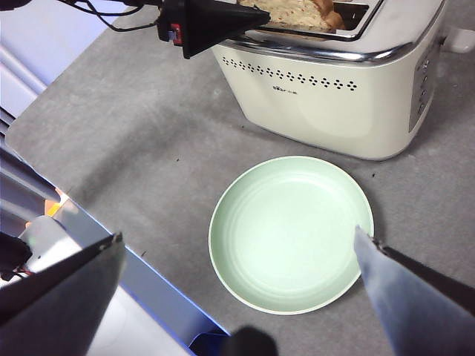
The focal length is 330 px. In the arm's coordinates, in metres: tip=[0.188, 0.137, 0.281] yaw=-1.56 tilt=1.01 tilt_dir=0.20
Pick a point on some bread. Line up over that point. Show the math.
Bread: at (300, 15)
Going straight down, the gripper lands at: (316, 347)
Offset right in the picture ≈ 0.037 m, ignoring height (the point only appears left of the landing spot because of the viewpoint)
Offset up in the picture ≈ 0.256 m
Picture right, in the arm's axes = (cos(yaw), sin(yaw)) = (cos(-1.56), sin(-1.56)) = (0.011, -1.000)
Picture up, in the arm's axes = (-sin(yaw), cos(yaw)) = (1.000, 0.011)
Move = offset right × picture right + offset up × picture up = 0.037 × (0.011, -1.000) + 0.256 × (1.000, 0.011) = (0.256, -0.034) m
Target = tip + move = (0.188, 0.137) + (0.256, -0.034) = (0.444, 0.103) m
Distance to move = √(0.256² + (-0.034)²) = 0.258 m
Lined up before moving (within 0.02 m)? 0.258 ≥ 0.02, so no
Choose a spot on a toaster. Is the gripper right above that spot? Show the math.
Toaster: at (349, 90)
Going straight down, the gripper lands at: (316, 347)
Offset right in the picture ≈ 0.071 m
Offset up in the picture ≈ 0.201 m
Picture right, in the arm's axes = (cos(yaw), sin(yaw)) = (cos(-1.56), sin(-1.56)) = (0.011, -1.000)
Picture up, in the arm's axes = (-sin(yaw), cos(yaw)) = (1.000, 0.011)
Move = offset right × picture right + offset up × picture up = 0.071 × (0.011, -1.000) + 0.201 × (1.000, 0.011) = (0.202, -0.069) m
Target = tip + move = (0.188, 0.137) + (0.202, -0.069) = (0.390, 0.068) m
Distance to move = √(0.202² + (-0.069)²) = 0.213 m
Lined up (within 0.02 m)? 0.213 ≥ 0.02, so no
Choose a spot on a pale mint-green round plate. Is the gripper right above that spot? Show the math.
Pale mint-green round plate: at (284, 222)
Going straight down, the gripper lands at: (316, 347)
Offset right in the picture ≈ -0.022 m
Offset up in the picture ≈ 0.142 m
Picture right, in the arm's axes = (cos(yaw), sin(yaw)) = (cos(-1.56), sin(-1.56)) = (0.011, -1.000)
Picture up, in the arm's axes = (-sin(yaw), cos(yaw)) = (1.000, 0.011)
Move = offset right × picture right + offset up × picture up = -0.022 × (0.011, -1.000) + 0.142 × (1.000, 0.011) = (0.142, 0.024) m
Target = tip + move = (0.188, 0.137) + (0.142, 0.024) = (0.330, 0.161) m
Distance to move = √(0.142² + 0.024²) = 0.144 m
Lined up (within 0.02 m)? 0.144 ≥ 0.02, so no
